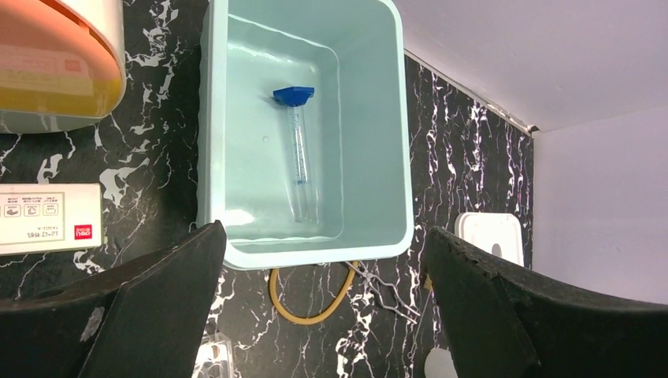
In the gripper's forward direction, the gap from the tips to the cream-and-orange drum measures 0.070 m.
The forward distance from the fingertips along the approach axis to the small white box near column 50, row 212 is 0.084 m.
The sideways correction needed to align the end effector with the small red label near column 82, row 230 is 0.209 m left.
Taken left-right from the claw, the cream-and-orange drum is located 0.118 m left.
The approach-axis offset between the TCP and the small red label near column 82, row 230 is 0.078 m.
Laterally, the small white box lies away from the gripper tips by 0.228 m left.
